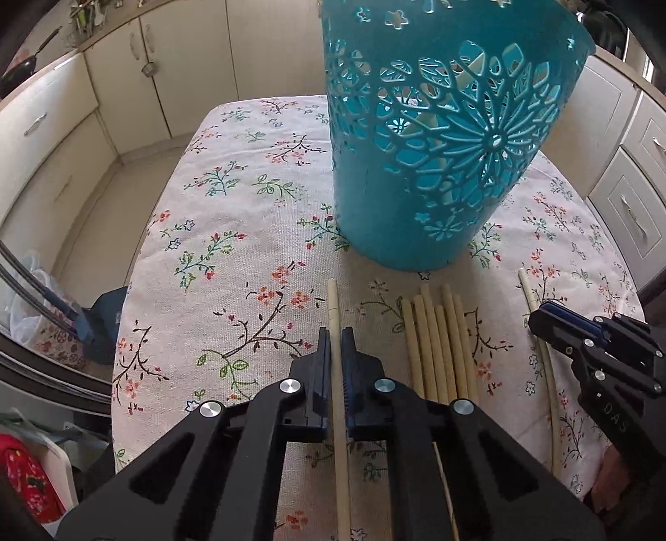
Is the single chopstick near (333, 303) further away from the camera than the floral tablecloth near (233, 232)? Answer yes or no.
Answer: No
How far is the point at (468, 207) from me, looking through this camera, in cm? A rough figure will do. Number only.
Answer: 10
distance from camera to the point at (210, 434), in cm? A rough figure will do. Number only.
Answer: 5
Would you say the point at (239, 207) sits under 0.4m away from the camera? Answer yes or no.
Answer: Yes
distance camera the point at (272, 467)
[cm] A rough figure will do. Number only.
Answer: 4
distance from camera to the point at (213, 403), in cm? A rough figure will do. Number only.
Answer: 6
